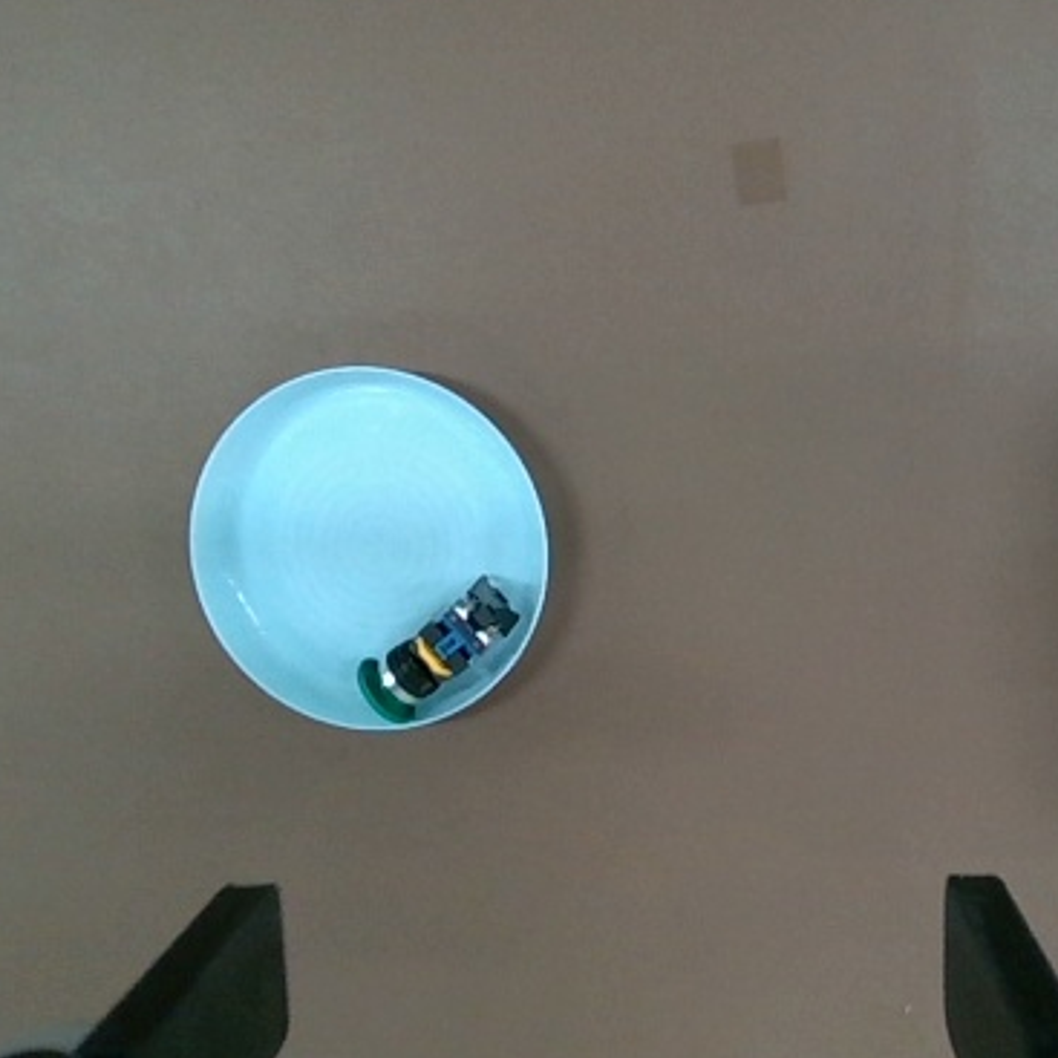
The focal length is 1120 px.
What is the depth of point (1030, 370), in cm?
53.0
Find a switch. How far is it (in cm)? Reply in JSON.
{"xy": [433, 650], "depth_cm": 53.7}
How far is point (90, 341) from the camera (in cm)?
57.7
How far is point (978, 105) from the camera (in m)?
0.517
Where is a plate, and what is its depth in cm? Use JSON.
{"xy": [338, 537], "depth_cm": 57.7}
